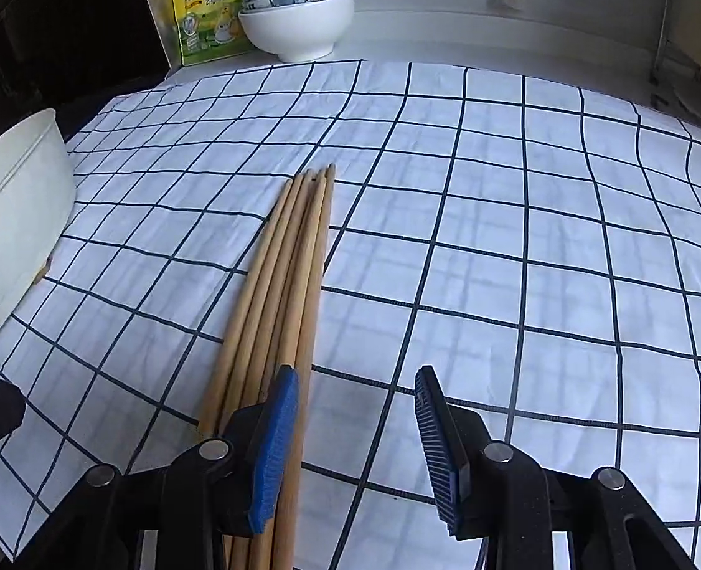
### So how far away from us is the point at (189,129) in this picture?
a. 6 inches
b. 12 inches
b

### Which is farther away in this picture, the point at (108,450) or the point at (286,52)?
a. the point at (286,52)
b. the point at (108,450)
a

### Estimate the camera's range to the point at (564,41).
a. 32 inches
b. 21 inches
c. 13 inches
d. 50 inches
c

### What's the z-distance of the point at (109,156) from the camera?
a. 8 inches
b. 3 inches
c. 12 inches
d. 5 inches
c

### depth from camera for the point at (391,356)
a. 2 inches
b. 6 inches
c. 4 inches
b

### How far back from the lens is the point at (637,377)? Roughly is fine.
5 inches

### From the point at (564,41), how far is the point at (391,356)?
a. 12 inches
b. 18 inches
b

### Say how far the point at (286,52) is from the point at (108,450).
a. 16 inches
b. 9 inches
a

